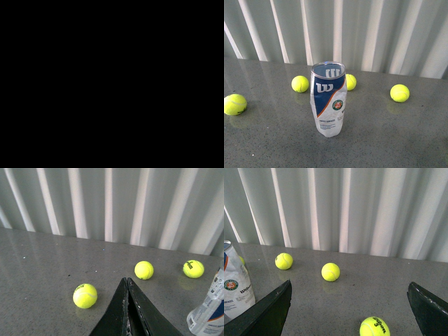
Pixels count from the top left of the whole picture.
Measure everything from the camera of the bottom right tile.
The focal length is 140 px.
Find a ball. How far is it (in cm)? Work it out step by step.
Location: (374, 326)
Edge pixels: (360, 326), (387, 326)
Span in the image = 387 - 360 = 27 px
Actual span ≈ 5.9 cm
Distance from the camera = focal length · actual span / span in the image = 140 · 5.9 / 27 = 30.6 cm
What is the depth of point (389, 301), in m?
0.442
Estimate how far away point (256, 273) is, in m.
0.549
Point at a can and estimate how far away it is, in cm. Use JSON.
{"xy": [236, 285], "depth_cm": 31.2}
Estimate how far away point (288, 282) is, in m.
0.096
